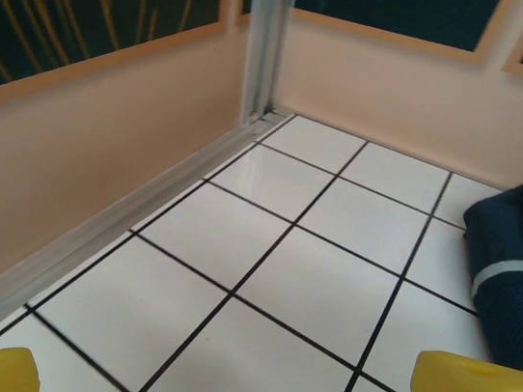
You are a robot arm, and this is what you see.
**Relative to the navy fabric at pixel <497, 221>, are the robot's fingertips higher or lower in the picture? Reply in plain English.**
In the picture, the robot's fingertips appear lower than the navy fabric at pixel <497, 221>.

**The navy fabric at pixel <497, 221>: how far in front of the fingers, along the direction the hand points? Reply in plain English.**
In the gripper's forward direction, the gap from the tips to the navy fabric at pixel <497, 221> measures 21.0 centimeters.

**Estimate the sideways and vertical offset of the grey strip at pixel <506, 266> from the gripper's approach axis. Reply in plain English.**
Aligning the claw with the grey strip at pixel <506, 266> in the end effector's frame takes 20.1 centimeters to the right and 7.0 centimeters down.

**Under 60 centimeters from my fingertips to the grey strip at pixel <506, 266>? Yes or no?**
Yes

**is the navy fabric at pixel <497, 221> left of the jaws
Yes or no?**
No

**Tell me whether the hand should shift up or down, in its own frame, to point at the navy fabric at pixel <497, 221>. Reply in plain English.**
In the gripper's own frame, pointing straight at the navy fabric at pixel <497, 221> requires the gripper to move down.

